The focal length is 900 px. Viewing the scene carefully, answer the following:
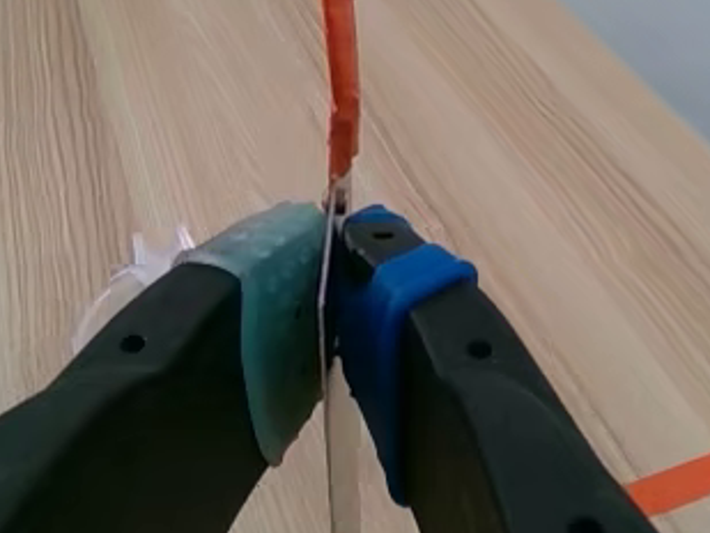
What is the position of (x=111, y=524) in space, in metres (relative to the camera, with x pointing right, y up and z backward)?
(-0.021, -0.022, -0.080)

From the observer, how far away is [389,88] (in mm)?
677

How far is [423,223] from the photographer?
56.9 centimetres

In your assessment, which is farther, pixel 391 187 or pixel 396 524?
pixel 391 187

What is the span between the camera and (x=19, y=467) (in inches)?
2.83

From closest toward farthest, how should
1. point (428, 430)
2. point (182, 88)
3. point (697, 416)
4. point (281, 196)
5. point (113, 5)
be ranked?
point (428, 430) → point (697, 416) → point (281, 196) → point (182, 88) → point (113, 5)

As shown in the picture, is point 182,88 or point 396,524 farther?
point 182,88

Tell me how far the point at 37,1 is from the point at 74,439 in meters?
0.78

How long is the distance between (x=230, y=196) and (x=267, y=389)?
0.49 meters

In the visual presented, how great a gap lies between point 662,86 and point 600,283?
0.67 metres

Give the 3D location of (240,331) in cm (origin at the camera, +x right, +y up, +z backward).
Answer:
(-1.3, -0.7, -10.1)

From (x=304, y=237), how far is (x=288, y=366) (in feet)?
0.05

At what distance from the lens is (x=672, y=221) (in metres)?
0.57

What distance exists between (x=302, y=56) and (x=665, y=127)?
0.28m

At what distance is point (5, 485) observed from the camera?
0.07 m

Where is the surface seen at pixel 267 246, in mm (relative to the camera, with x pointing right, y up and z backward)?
(-10, 2, -108)

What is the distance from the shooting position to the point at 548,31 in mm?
734

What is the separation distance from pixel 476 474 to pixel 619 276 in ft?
1.58

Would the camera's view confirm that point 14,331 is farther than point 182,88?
No

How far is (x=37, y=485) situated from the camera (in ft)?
0.23

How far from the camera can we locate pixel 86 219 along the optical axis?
1.896ft

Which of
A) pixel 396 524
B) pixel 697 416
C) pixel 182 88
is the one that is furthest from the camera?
pixel 182 88

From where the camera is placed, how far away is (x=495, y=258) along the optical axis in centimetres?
54.6
